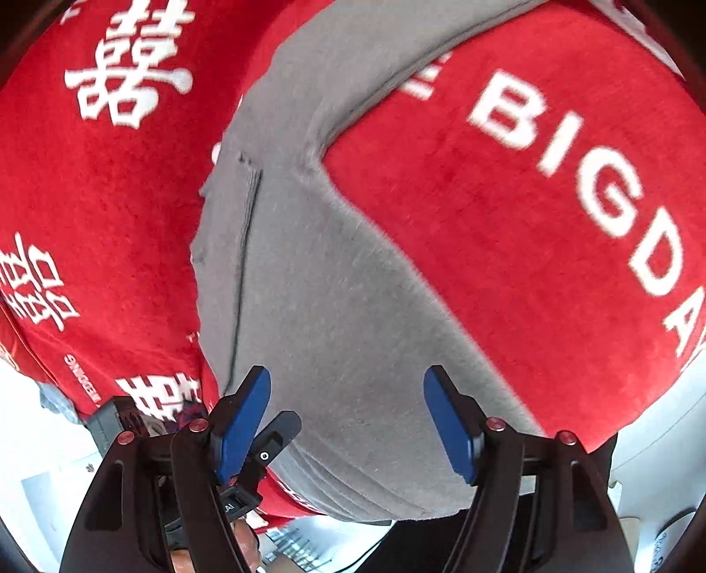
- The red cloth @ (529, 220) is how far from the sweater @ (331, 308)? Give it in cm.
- ~12.4 centimetres
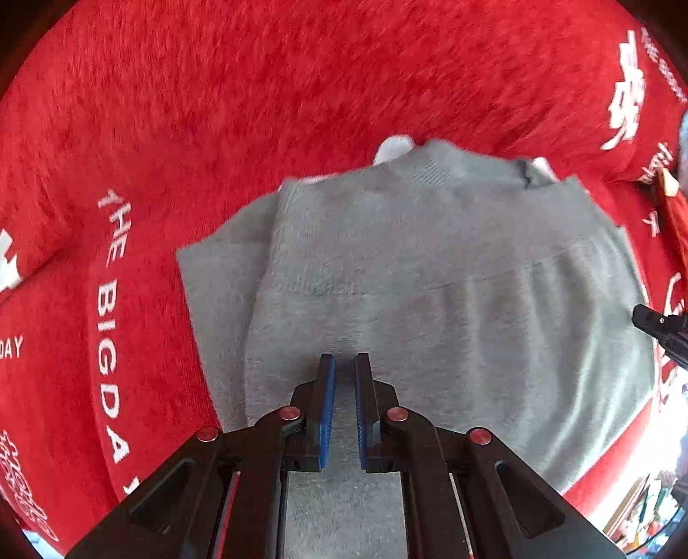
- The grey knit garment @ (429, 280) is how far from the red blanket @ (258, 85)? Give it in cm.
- ~15.1 centimetres
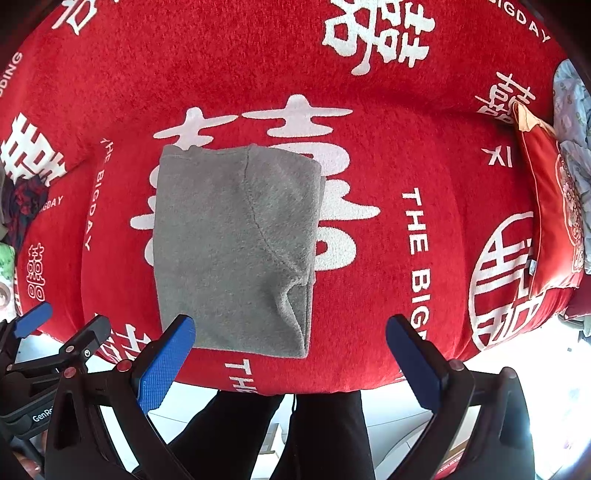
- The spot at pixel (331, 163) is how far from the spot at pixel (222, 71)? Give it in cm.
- ~22.7 centimetres
